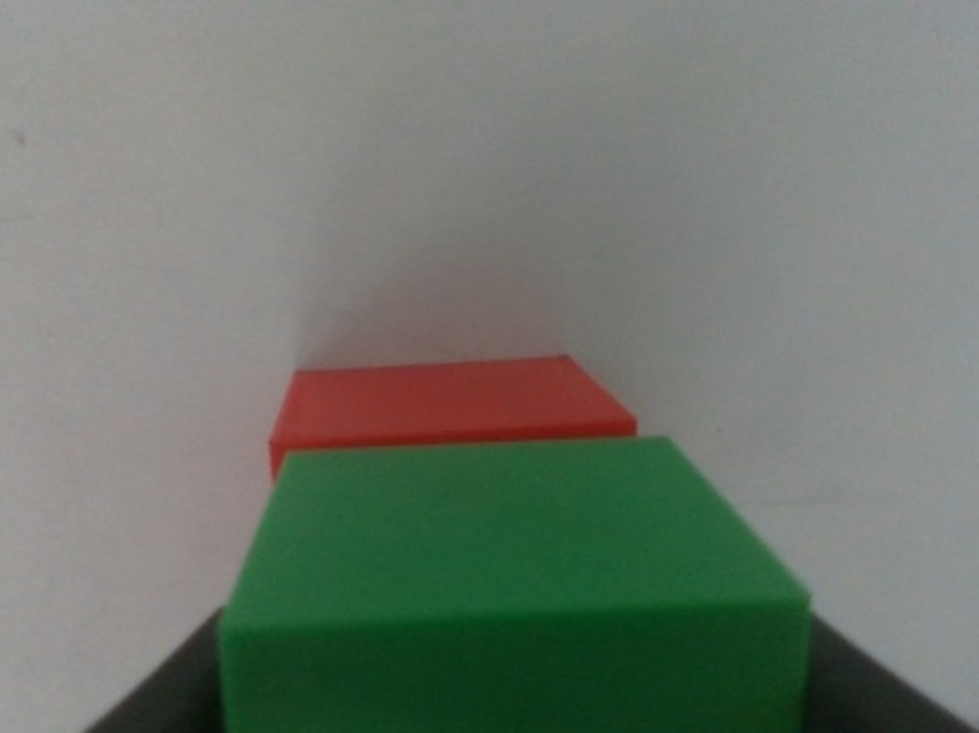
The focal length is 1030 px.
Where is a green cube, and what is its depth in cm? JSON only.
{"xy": [515, 615], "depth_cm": 9.7}
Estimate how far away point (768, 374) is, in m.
0.197
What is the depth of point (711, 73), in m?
0.186
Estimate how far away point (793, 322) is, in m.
0.195
